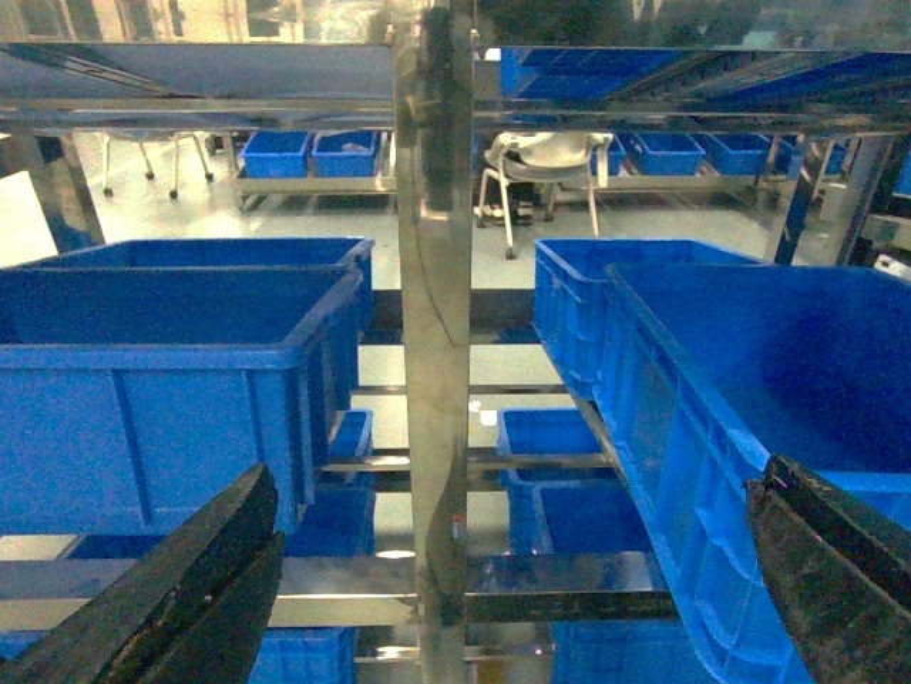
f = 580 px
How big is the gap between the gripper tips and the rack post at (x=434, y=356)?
Roughly 23.1 centimeters

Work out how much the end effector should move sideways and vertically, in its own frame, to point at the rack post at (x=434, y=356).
2.7 centimeters left, 9.8 centimeters down

